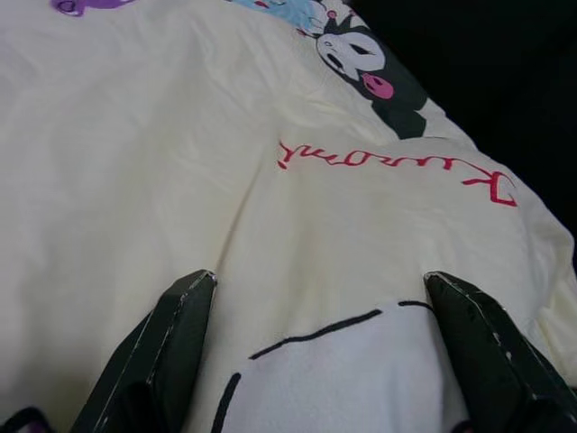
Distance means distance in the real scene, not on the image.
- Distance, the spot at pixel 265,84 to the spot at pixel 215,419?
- 23.4 cm
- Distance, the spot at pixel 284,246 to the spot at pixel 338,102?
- 21.0 cm
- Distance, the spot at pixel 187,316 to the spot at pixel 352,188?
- 9.0 cm
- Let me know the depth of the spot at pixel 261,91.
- 25.5 cm
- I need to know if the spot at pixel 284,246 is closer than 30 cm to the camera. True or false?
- true
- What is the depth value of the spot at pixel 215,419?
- 8.2 cm
